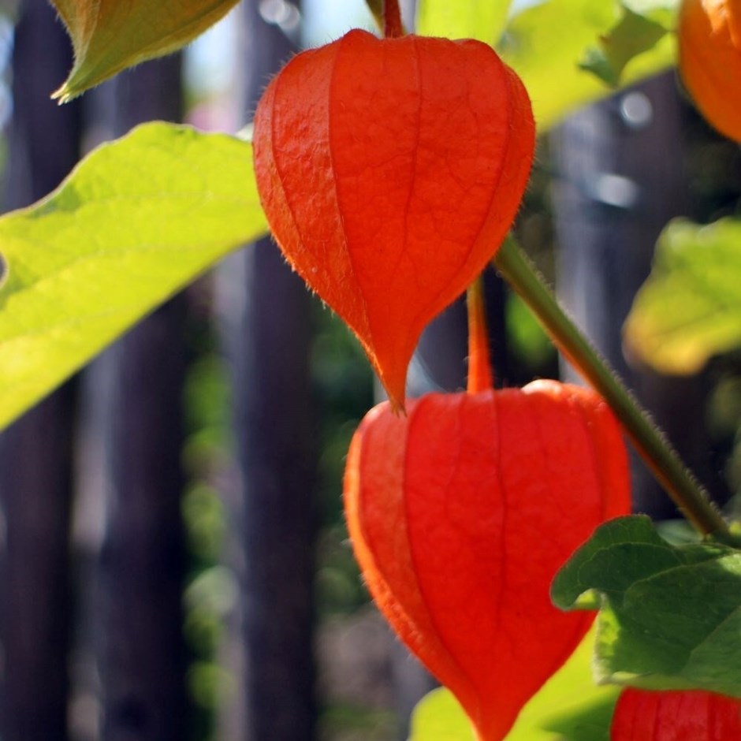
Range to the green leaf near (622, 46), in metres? 0.308 metres
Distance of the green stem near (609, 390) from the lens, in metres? 0.288 metres
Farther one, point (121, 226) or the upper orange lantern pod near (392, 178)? point (121, 226)
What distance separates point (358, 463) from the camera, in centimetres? 28.3 centimetres
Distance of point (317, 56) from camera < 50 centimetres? yep
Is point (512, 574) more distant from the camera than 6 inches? yep
